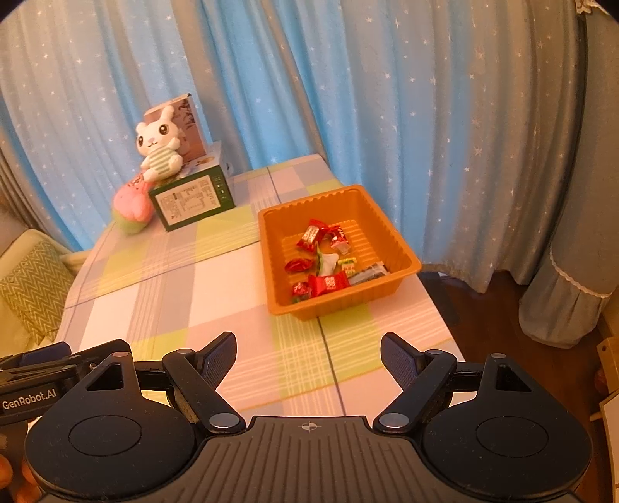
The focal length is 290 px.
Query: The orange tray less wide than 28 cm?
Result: yes
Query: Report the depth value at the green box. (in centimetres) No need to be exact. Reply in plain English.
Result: Looking through the camera, the green box is about 68 cm away.
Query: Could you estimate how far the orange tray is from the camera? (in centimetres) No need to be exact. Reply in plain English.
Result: The distance from the camera to the orange tray is 51 cm.
